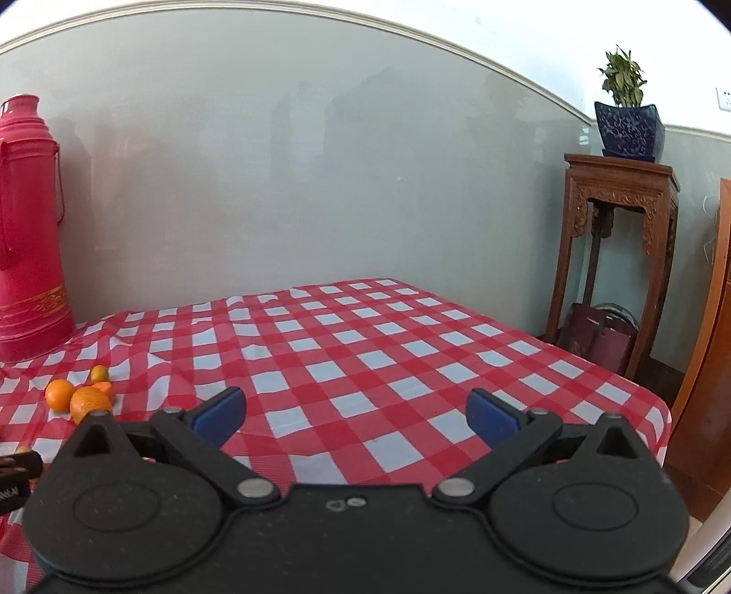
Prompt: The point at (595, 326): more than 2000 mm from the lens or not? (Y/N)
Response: N

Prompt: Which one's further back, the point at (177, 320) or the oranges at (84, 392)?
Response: The point at (177, 320)

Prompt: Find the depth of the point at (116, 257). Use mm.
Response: 453 mm

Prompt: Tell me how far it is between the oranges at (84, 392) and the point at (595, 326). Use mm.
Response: 1019 mm

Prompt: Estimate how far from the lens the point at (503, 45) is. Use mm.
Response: 681 mm

